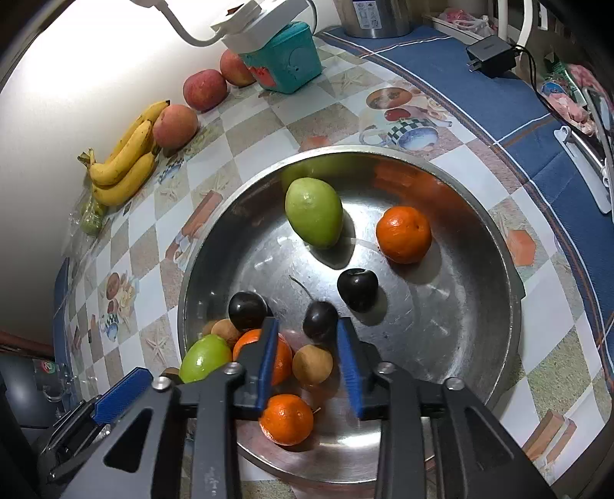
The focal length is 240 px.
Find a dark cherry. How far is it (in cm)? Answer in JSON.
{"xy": [357, 285], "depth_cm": 13.7}
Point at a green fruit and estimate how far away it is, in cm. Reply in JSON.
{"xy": [314, 210], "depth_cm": 14.9}
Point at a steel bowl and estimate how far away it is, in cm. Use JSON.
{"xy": [444, 316], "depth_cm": 13.4}
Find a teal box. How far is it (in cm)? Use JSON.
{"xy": [286, 63], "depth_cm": 20.1}
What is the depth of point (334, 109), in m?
0.212
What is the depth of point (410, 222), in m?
0.128
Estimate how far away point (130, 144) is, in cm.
25.8
